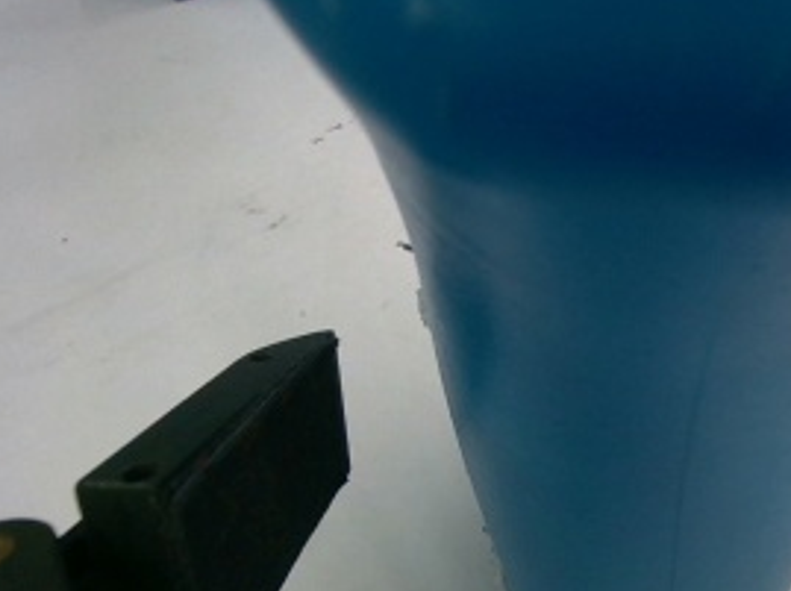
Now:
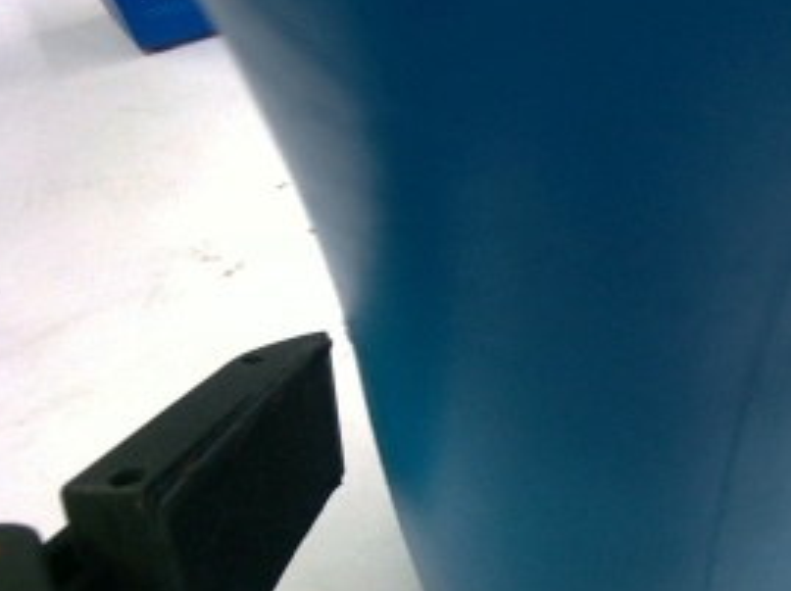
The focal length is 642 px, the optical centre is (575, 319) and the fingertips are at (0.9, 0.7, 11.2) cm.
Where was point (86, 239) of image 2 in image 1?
[141, 191]
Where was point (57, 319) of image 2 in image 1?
[124, 265]
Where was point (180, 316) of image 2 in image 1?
[234, 265]
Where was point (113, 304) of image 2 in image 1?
[172, 253]
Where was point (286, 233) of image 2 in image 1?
[326, 188]
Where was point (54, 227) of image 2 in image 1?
[110, 179]
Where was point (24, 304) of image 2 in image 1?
[93, 251]
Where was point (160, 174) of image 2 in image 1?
[202, 127]
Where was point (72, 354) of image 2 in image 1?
[141, 298]
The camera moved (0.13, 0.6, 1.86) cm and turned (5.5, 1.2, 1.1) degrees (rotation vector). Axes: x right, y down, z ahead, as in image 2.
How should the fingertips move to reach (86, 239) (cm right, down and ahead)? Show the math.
Match in image 1: (141, 191)
Lens distortion: small
Corrected for the turn = (141, 191) rotated by (-5.5, -1.2, -1.1) degrees = (126, 261)
Parallax in x = 126 - 86 = 40 px
Pixels from centre = 126 - 575 = -449 px
Depth = (focal length * move right - pixels from centre * move ahead) / parallax = (642 * 0.13 - (-449) * 1.86) / 40 = (83.46 - (-835.14)) / 40 = 918.6 / 40 = 23.0 cm
Right of the camera: about -17.8 cm
Down from the camera: about -2.9 cm
From the fingertips = (right, down, depth) - fingertips = (-17.8, -2.9, 23.0) - (0.9, 0.7, 11.2) = (-18.7, -3.6, 11.8) cm
If I closed now, would that point be between the fingertips? no
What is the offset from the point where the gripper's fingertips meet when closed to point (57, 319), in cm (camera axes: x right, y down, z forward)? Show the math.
Match in image 1: (124, 265)
Lens distortion: small
Corrected for the turn = (124, 265) rotated by (-5.5, -1.2, -1.1) degrees = (105, 335)
Parallax in x = 105 - 57 = 48 px
Pixels from centre = 105 - 575 = -470 px
Depth = (focal length * move right - pixels from centre * move ahead) / parallax = (642 * 0.13 - (-470) * 1.86) / 48 = (83.46 - (-874.2)) / 48 = 957.66 / 48 = 20.0 cm
Right of the camera: about -16.3 cm
Down from the camera: about 0.0 cm
From the fingertips = (right, down, depth) - fingertips = (-16.3, 0.0, 20.0) - (0.9, 0.7, 11.2) = (-17.2, -0.7, 8.8) cm
If I closed now, would that point be between the fingertips? no
